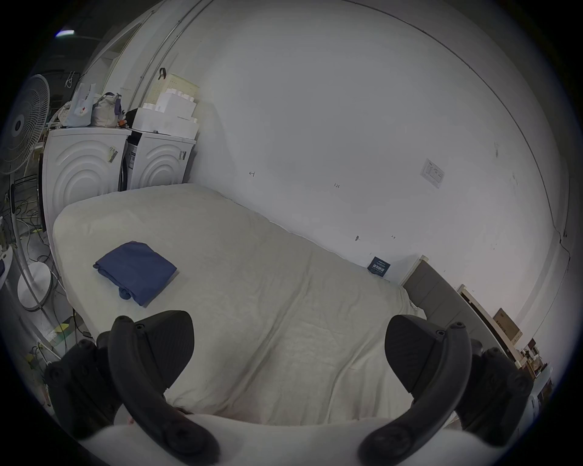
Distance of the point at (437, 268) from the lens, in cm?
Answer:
The point at (437, 268) sits about 122.6 cm away.
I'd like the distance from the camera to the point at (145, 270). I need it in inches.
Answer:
14.5 in, roughly.
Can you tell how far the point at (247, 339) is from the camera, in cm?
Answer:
38.9 cm or so.
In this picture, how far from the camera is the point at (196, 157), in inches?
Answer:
52.6 in, roughly.
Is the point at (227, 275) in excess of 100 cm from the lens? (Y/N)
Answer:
N.
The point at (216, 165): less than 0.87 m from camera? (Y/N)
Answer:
N.
